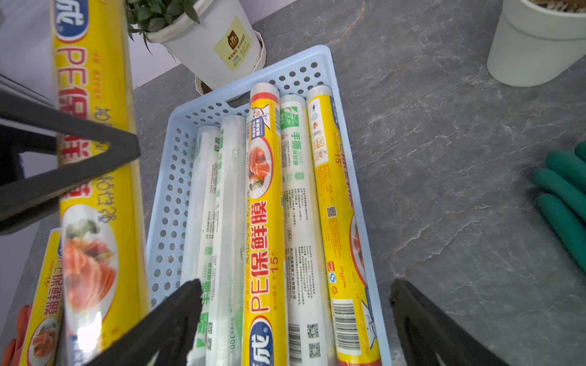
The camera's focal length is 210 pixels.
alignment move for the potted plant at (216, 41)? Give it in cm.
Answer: left by 12.2 cm and up by 12.4 cm
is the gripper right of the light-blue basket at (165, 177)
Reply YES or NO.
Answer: YES
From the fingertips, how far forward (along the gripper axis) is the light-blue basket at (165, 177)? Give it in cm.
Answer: 19.0 cm
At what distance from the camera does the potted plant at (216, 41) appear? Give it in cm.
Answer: 31.5 cm
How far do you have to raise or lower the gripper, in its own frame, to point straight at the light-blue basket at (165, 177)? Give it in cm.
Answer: down by 3.7 cm
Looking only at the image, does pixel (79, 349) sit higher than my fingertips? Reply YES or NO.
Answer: NO
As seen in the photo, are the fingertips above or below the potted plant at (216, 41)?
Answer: below
